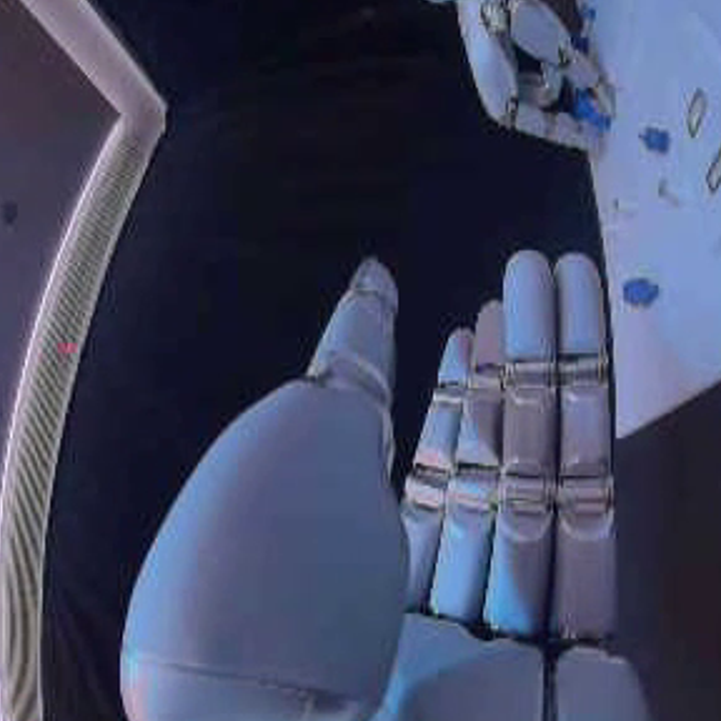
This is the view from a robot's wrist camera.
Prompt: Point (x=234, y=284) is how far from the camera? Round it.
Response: 36 in

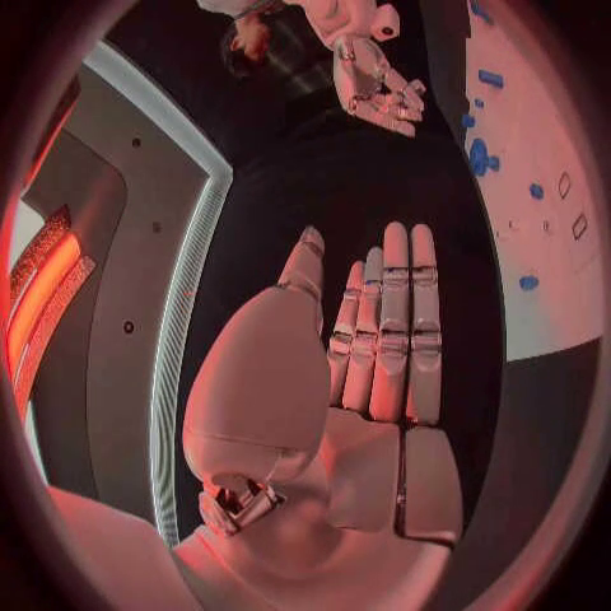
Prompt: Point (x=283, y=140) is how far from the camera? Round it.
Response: 43 in

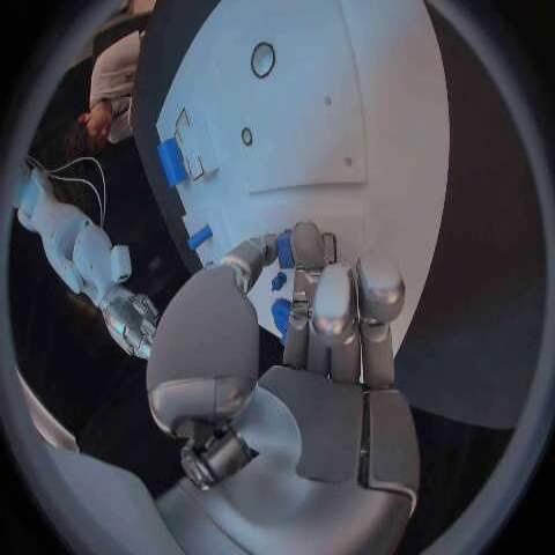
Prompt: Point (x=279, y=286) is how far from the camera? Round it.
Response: 7 in

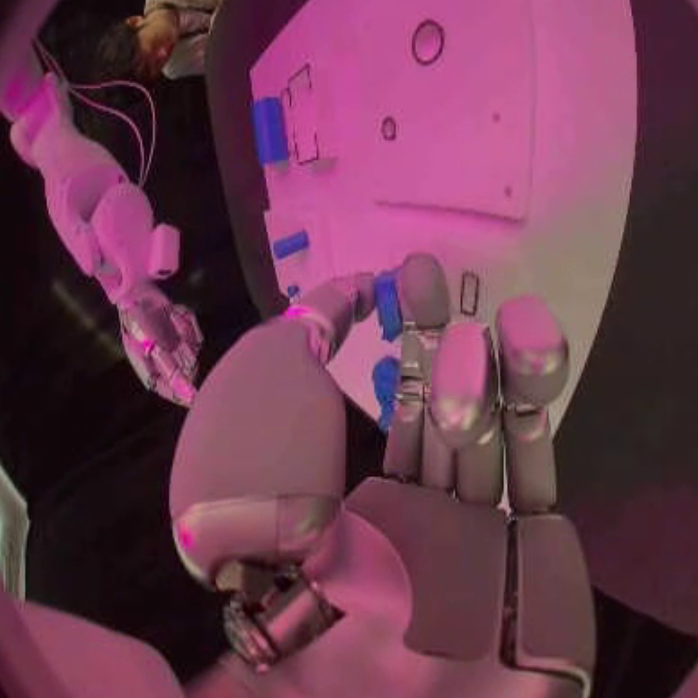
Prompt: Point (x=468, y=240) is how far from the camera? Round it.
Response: 5 in

